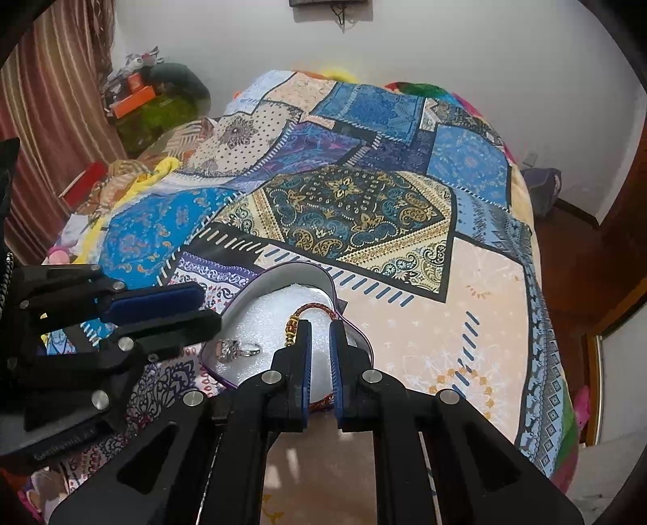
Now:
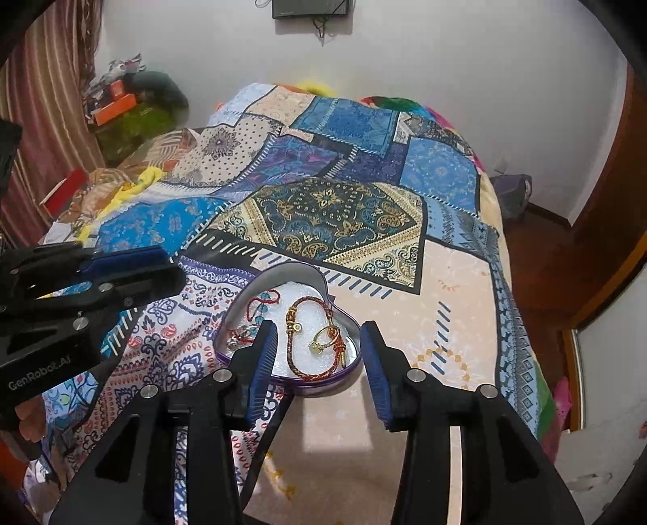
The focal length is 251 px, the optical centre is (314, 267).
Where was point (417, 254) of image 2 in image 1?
[445, 253]
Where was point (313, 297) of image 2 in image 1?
[319, 303]
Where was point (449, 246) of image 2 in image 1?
[480, 245]
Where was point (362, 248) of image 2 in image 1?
[381, 245]
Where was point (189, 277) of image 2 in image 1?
[190, 275]
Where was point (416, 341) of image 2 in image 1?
[437, 358]
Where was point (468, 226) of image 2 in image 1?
[500, 223]
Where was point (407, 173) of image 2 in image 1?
[435, 163]
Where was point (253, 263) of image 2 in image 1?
[257, 261]
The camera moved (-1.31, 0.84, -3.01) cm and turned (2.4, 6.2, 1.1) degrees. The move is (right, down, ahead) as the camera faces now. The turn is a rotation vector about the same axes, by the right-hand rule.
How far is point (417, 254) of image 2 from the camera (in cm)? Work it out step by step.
Match in image 1: (445, 253)
Lens distortion: too large to triangulate
Estimated depth ≈ 25.1 cm
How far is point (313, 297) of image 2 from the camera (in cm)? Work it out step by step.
Match in image 1: (319, 303)
Lens distortion: small
Corrected for the turn = (319, 303) rotated by (-2.4, -6.2, -1.1) degrees = (293, 314)
Shift in x = 293 − 313 = -20 px
Pixels from centre = 293 − 314 = -21 px
Depth = (focal length × move right − pixels from centre × move ahead) ÷ shift = (251 × (-1.31) − (-21) × (-3.01)) ÷ (-20) = (-328.81 − 63.21) ÷ (-20) = -392.02 ÷ (-20) = 19.6 cm
